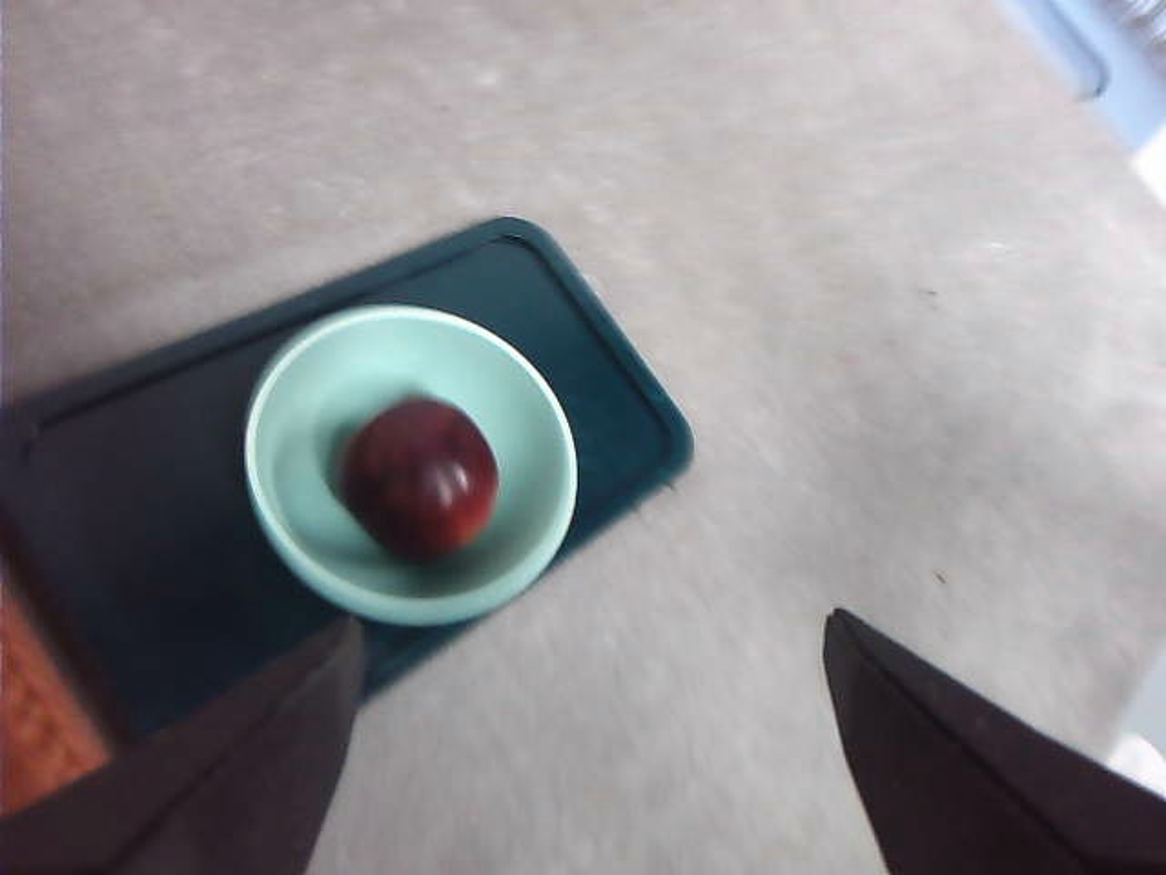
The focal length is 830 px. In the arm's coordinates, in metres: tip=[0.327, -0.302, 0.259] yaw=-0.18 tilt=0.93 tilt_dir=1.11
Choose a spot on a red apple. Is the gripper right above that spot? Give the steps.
Red apple: pixel (419, 469)
Spot straight below the gripper: (389, 808)
Offset right in the image: about -0.011 m, ignoring height (the point only appears right of the landing spot because of the viewpoint)
Offset up in the image: about 0.107 m
Image right, in the arm's axes = (cos(yaw), sin(yaw)) = (cos(-0.18), sin(-0.18)) = (0.984, -0.179)
Image up, in the arm's axes = (-sin(yaw), cos(yaw)) = (0.179, 0.984)
Move = offset right * image right + offset up * image up = -0.011 * (0.984, -0.179) + 0.107 * (0.179, 0.984) = (0.008, 0.107) m
Goal = tip + move = (0.327, -0.302) + (0.008, 0.107) = (0.335, -0.195) m
Length of the move = sqrt(0.008^2 + 0.107^2) = 0.107 m
Lined up (within 0.02 m)? 0.107 >= 0.02, so no
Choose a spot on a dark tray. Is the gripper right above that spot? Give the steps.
Dark tray: pixel (135, 545)
Spot straight below the gripper: (389, 808)
Offset right in the image: about -0.106 m
Offset up in the image: about 0.084 m
Image right, in the arm's axes = (cos(yaw), sin(yaw)) = (cos(-0.18), sin(-0.18)) = (0.984, -0.179)
Image up, in the arm's axes = (-sin(yaw), cos(yaw)) = (0.179, 0.984)
Move = offset right * image right + offset up * image up = -0.106 * (0.984, -0.179) + 0.084 * (0.179, 0.984) = (-0.089, 0.102) m
Goal = tip + move = (0.327, -0.302) + (-0.089, 0.102) = (0.238, -0.200) m
Length of the move = sqrt((-0.089)^2 + 0.102^2) = 0.135 m
Lined up (within 0.02 m)? 0.135 >= 0.02, so no
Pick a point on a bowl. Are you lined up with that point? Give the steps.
Bowl: pixel (357, 360)
Spot straight below the gripper: (389, 808)
Offset right in the image: about -0.040 m
Offset up in the image: about 0.158 m
Image right, in the arm's axes = (cos(yaw), sin(yaw)) = (cos(-0.18), sin(-0.18)) = (0.984, -0.179)
Image up, in the arm's axes = (-sin(yaw), cos(yaw)) = (0.179, 0.984)
Move = offset right * image right + offset up * image up = -0.040 * (0.984, -0.179) + 0.158 * (0.179, 0.984) = (-0.011, 0.163) m
Goal = tip + move = (0.327, -0.302) + (-0.011, 0.163) = (0.316, -0.139) m
Length of the move = sqrt((-0.011)^2 + 0.163^2) = 0.163 m
Lined up (within 0.02 m)? 0.163 >= 0.02, so no
